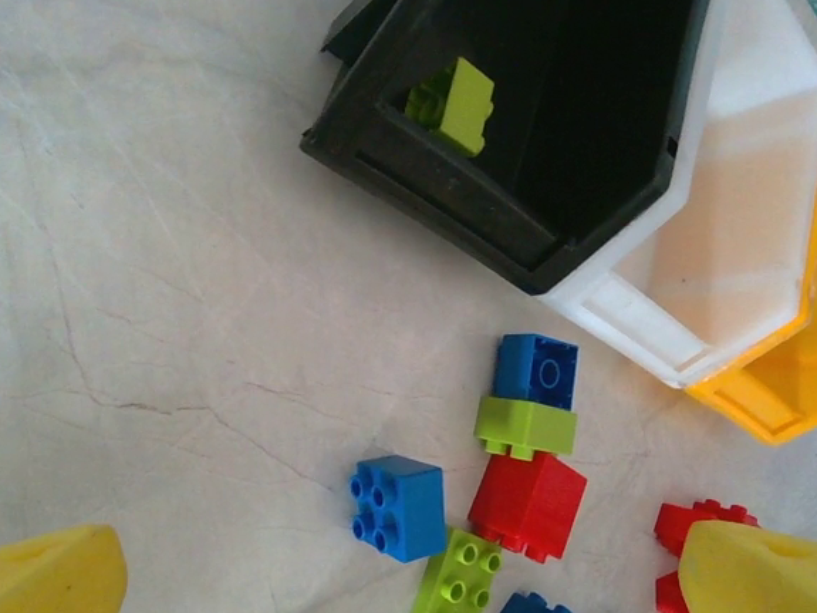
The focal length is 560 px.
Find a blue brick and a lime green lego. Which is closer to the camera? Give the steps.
Blue brick: at (397, 489), depth ≈ 19.9 cm
Lime green lego: at (453, 595), depth ≈ 23.6 cm
Comparison: 19.9 < 23.6
Answer: blue brick
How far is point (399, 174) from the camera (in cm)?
19.4
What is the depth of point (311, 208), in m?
0.213
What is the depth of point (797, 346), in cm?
37.0
